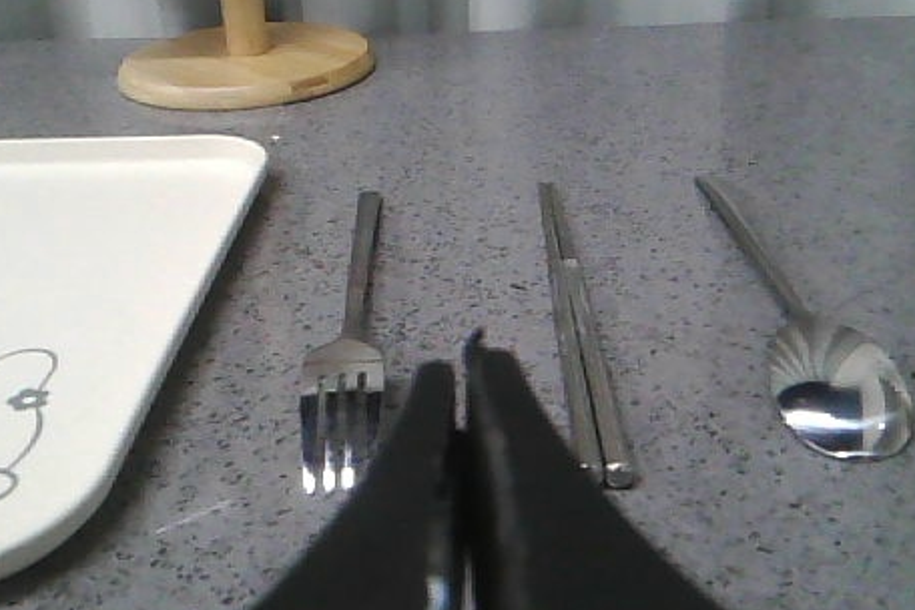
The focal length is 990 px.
Q1. How much further along its pointing direction must the tool tip go to reach the level of the slim shiny utensil at 841,394? Tell me briefly.
A1. Estimated 0.134 m.

Q2. Relative to my fingertips, how far to the side is the slim shiny utensil at 841,394? Tell me briefly.
A2. That's 0.103 m to the right.

